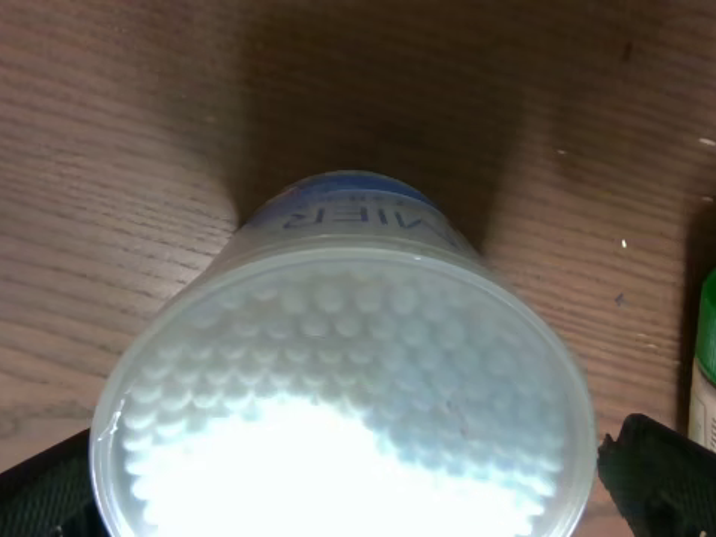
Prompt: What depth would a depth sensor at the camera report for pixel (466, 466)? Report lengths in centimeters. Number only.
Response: 7.4

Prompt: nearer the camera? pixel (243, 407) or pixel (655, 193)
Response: pixel (243, 407)

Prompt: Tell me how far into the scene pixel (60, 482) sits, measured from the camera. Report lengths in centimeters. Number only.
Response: 7.4

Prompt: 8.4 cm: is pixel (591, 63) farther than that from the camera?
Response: yep

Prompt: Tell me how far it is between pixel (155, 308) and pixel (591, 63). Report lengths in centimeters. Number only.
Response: 14.7

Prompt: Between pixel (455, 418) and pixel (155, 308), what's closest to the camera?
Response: pixel (455, 418)

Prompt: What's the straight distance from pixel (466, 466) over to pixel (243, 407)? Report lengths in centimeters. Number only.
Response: 3.5

